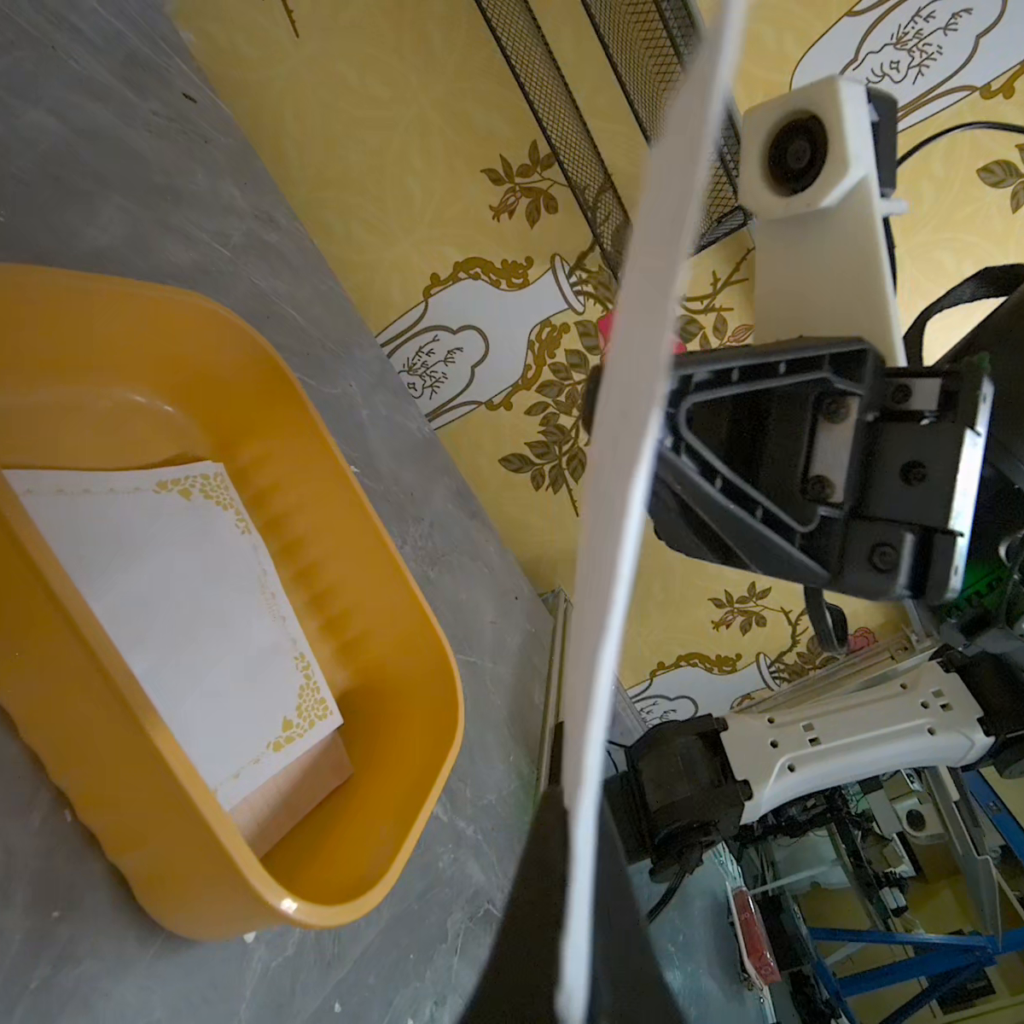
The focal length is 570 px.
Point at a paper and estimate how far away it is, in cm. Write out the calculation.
Location: (150, 535)
Opposite edges: (113, 472), (299, 755)
Size in pixels = sqrt((299 - 113)^2 + (755 - 472)^2) = 339 px
Actual size ≈ 14.4 cm
Depth = focal length * actual size / size in pixels = 570 * 14.4 / 339 = 24.2 cm
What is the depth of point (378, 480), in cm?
46.3
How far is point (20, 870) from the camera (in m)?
0.17
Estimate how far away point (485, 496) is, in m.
0.71
